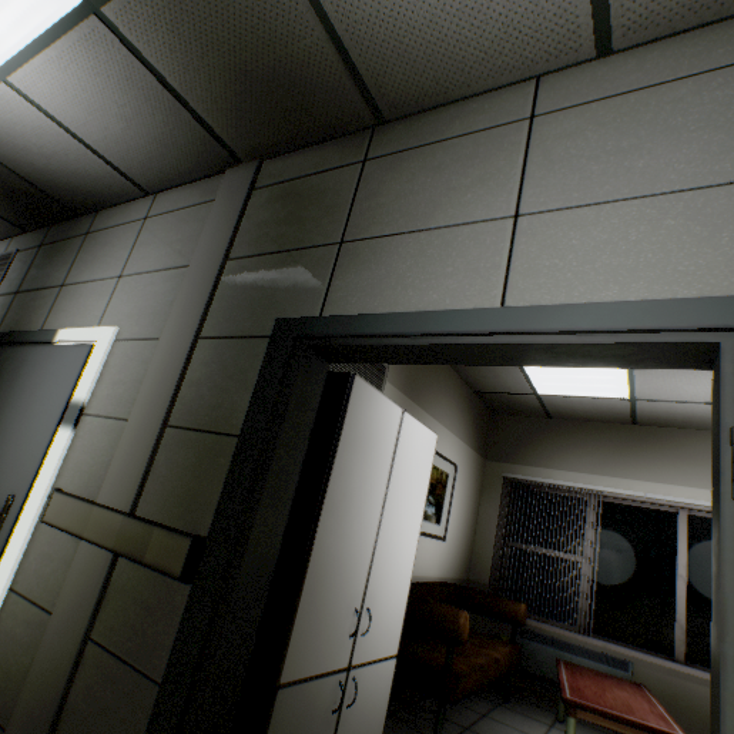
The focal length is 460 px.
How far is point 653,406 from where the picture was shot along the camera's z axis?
500 cm

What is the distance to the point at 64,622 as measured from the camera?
2.06 m

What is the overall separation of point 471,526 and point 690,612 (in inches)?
98.2

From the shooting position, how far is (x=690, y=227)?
1402 mm

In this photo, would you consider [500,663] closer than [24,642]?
No

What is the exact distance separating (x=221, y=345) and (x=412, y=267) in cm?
106

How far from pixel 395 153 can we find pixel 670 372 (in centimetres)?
344

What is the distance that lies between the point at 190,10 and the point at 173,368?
1.61 meters

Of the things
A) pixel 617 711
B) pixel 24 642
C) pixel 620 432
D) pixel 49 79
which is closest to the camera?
pixel 24 642

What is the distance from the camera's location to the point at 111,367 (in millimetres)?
2777

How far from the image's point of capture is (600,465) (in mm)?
5731

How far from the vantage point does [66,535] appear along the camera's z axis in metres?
2.35

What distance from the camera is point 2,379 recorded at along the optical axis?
3433 millimetres

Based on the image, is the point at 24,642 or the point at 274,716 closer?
the point at 274,716

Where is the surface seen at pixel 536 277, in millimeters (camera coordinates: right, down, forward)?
(593, -310, 1595)

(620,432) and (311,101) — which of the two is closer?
(311,101)

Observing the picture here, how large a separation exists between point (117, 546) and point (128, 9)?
2.41 meters

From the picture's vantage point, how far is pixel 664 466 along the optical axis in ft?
17.7

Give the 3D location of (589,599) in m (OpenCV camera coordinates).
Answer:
(2.55, 2.67, 5.11)

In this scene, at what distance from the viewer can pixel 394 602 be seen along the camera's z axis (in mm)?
2836

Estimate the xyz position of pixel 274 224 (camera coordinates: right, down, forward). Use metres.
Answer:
(-0.50, -0.77, 2.51)

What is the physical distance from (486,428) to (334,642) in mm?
4582

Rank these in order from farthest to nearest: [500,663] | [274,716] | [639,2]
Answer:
[500,663] > [274,716] > [639,2]
